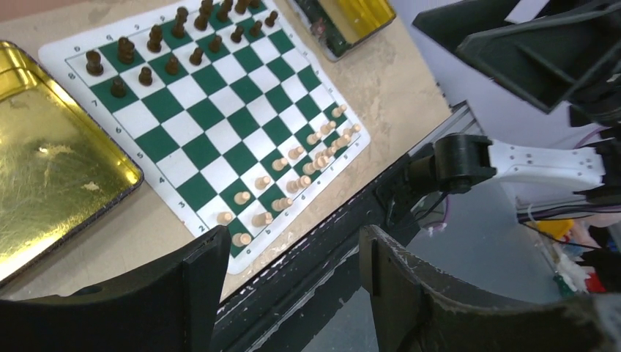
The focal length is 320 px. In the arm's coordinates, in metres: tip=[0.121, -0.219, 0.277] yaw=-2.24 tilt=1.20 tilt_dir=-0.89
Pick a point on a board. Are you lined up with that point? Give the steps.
Board: at (203, 126)
Spot straight below the gripper: (194, 260)
Error right in the picture ≈ -0.008 m, ignoring height (the point only appears right of the landing spot because of the viewpoint)
Error up in the picture ≈ 0.168 m
Picture right, in the arm's axes = (cos(yaw), sin(yaw)) = (cos(-2.24), sin(-2.24)) = (-0.620, -0.784)
Picture up, in the arm's axes = (-sin(yaw), cos(yaw)) = (0.784, -0.620)
Move = error right · picture right + error up · picture up = -0.008 · (-0.620, -0.784) + 0.168 · (0.784, -0.620) = (0.137, -0.098) m
Goal = tip + move = (0.121, -0.219) + (0.137, -0.098) = (0.258, -0.317) m
Length of the move = √(0.137² + (-0.098)²) = 0.168 m
Lined up (within 0.02 m)? 0.168 ≥ 0.02, so no
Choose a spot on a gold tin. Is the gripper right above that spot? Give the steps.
Gold tin: at (69, 174)
Spot straight below the gripper: (194, 260)
Error right in the picture ≈ -0.134 m
Error up in the picture ≈ 0.082 m
Picture right, in the arm's axes = (cos(yaw), sin(yaw)) = (cos(-2.24), sin(-2.24)) = (-0.620, -0.784)
Picture up, in the arm's axes = (-sin(yaw), cos(yaw)) = (0.784, -0.620)
Move = error right · picture right + error up · picture up = -0.134 · (-0.620, -0.784) + 0.082 · (0.784, -0.620) = (0.147, 0.054) m
Goal = tip + move = (0.121, -0.219) + (0.147, 0.054) = (0.268, -0.165) m
Length of the move = √(0.147² + 0.054²) = 0.157 m
Lined up (within 0.02 m)? 0.157 ≥ 0.02, so no
